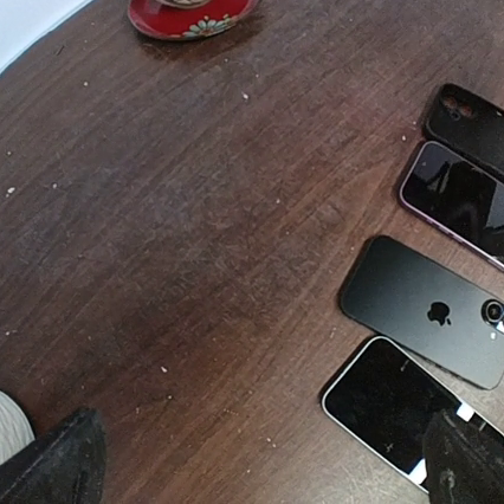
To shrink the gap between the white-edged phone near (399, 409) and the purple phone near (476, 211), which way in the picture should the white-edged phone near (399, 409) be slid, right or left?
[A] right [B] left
[A]
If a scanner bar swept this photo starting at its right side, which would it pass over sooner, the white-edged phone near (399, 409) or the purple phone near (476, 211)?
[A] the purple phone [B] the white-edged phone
[A]
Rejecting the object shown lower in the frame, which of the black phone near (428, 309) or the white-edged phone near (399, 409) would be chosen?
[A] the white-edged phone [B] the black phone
[B]
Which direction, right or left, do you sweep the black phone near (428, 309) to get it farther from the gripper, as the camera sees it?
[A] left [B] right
[B]
